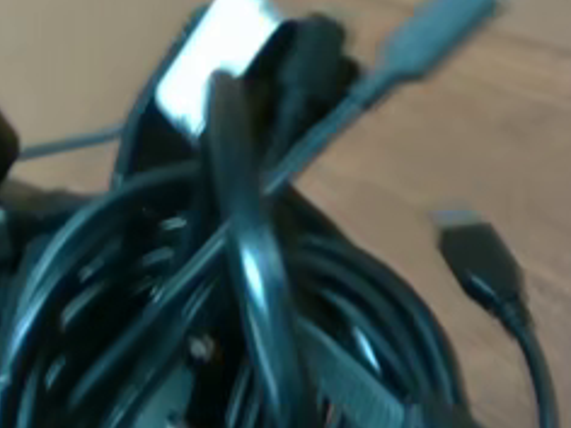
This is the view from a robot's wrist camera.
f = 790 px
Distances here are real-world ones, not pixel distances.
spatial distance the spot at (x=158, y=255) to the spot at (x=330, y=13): 0.726 meters
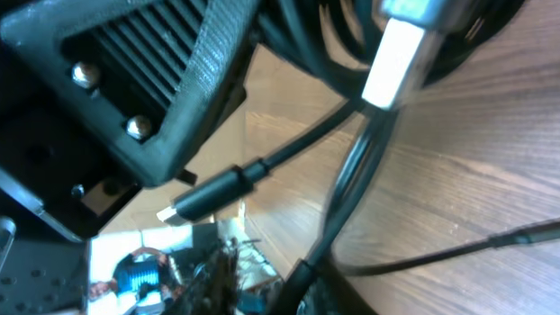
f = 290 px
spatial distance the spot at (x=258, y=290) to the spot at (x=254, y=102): 1.795 meters
